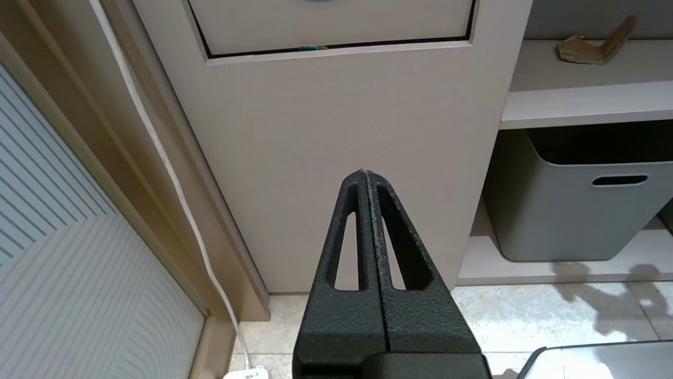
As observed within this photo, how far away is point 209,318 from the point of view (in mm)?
747

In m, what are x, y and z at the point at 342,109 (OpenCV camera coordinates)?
(0.007, -0.103, 0.470)

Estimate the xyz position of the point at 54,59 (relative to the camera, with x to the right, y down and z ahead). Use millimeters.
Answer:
(-291, -134, 369)

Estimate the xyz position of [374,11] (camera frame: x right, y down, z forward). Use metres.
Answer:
(0.041, -0.191, 0.391)

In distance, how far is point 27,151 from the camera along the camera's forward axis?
14.50 inches

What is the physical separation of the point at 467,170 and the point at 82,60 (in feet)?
1.63

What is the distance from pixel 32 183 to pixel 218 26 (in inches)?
10.26

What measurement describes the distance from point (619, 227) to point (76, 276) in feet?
2.90

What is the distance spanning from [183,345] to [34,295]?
1.126 feet

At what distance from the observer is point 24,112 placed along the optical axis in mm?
366

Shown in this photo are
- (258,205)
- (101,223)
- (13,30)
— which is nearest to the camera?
(13,30)

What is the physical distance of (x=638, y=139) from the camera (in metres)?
0.69

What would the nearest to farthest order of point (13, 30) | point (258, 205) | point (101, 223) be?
point (13, 30), point (101, 223), point (258, 205)

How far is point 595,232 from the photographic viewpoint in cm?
69.3

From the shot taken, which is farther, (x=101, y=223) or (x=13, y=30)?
(x=101, y=223)

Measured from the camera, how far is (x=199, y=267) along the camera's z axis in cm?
67.3

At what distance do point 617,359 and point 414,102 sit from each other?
40.2 cm

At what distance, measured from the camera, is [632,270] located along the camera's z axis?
29.30 inches

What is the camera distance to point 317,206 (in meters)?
0.62

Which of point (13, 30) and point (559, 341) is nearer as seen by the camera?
point (13, 30)

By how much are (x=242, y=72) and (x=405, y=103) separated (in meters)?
0.20

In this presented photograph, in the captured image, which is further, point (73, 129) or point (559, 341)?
point (559, 341)

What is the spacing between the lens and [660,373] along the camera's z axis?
42.4cm
